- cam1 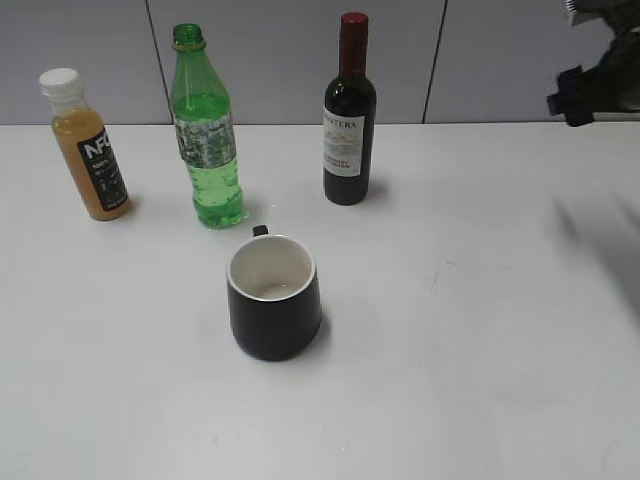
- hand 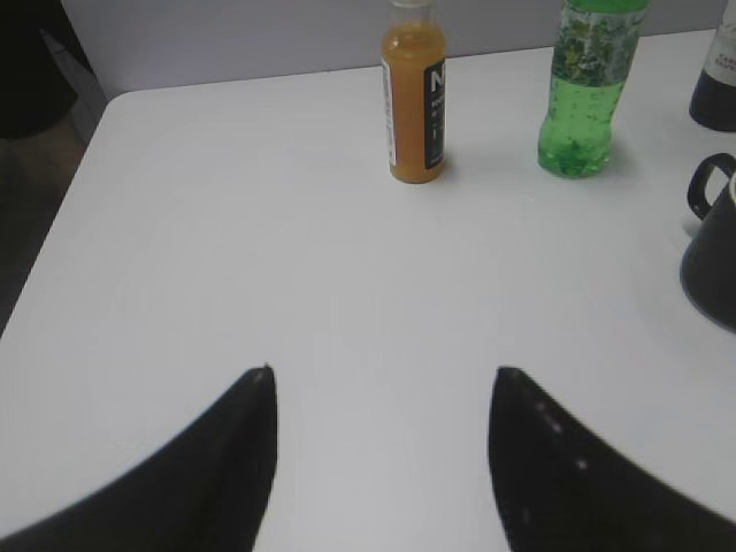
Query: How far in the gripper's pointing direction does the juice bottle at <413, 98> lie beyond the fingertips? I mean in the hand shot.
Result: 13.3in
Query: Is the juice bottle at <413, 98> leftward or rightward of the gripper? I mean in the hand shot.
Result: right
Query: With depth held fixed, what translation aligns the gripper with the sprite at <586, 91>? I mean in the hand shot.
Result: 5.9in to the right / 1.7in up
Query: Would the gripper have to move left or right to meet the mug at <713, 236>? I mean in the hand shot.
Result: right
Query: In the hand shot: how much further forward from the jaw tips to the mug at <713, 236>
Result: 8.9in
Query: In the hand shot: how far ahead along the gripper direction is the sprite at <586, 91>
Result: 12.9in
